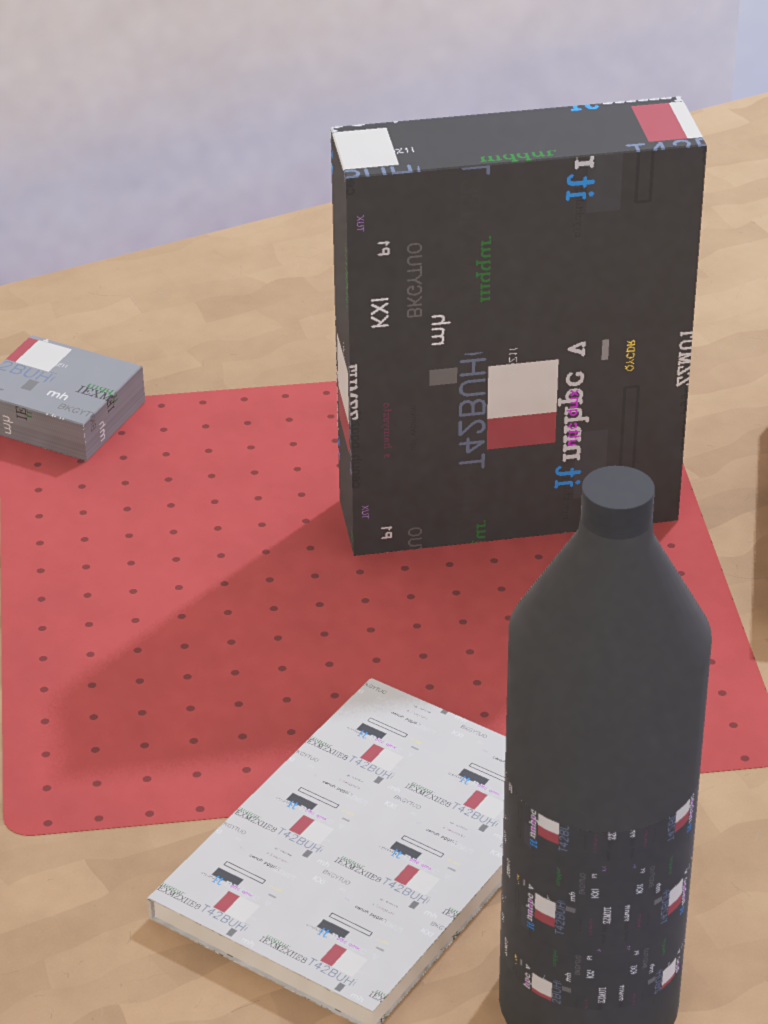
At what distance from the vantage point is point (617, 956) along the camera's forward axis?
1.17m

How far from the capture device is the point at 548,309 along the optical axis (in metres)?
1.44

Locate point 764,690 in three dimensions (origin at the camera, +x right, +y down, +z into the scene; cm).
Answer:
(21.2, 10.0, 142.4)

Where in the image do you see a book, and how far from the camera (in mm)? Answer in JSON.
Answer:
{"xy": [352, 856], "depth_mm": 1302}

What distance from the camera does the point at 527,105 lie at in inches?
79.96

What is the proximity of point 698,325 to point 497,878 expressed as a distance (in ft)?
1.78

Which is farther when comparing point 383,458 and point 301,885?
point 383,458

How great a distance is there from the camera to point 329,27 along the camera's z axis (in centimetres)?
190.8

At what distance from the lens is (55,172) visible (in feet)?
6.14

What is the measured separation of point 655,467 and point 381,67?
556mm

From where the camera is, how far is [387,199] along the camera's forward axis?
1.38m

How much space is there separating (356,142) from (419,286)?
87 millimetres

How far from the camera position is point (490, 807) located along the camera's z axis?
4.362ft

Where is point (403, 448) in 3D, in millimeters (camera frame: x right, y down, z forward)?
(11, -37, 1480)

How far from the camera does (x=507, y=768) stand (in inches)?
45.04

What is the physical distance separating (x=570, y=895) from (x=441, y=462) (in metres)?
0.40

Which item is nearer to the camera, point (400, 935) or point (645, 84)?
point (400, 935)

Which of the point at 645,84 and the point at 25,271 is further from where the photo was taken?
the point at 645,84
